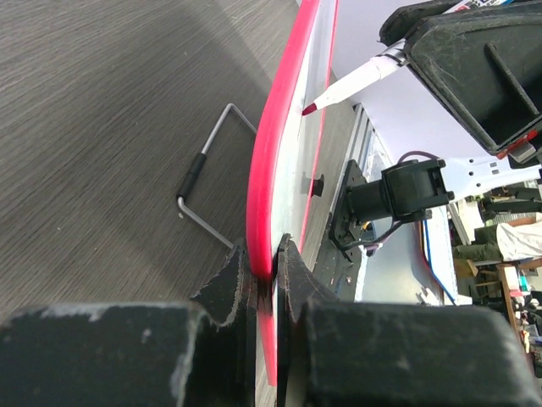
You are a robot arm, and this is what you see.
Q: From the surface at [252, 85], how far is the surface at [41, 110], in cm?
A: 25.6 centimeters
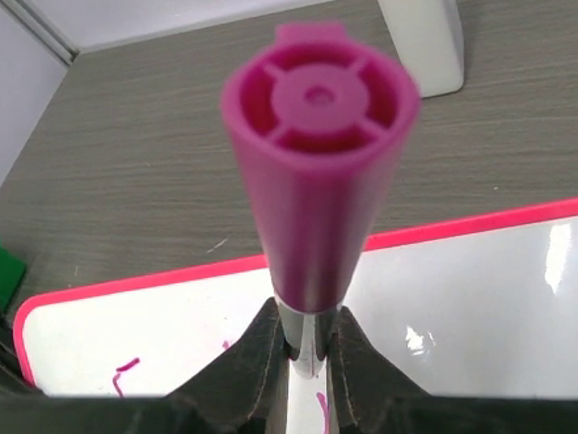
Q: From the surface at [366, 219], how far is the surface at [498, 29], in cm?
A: 47.1 centimeters
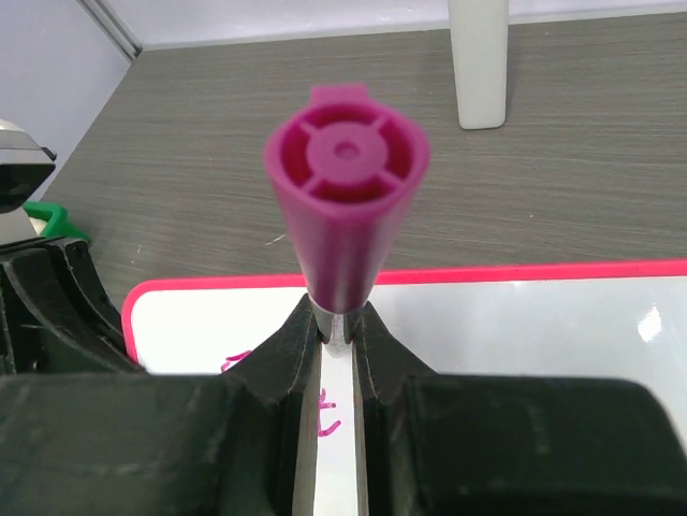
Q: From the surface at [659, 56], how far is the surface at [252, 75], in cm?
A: 48.2 centimeters
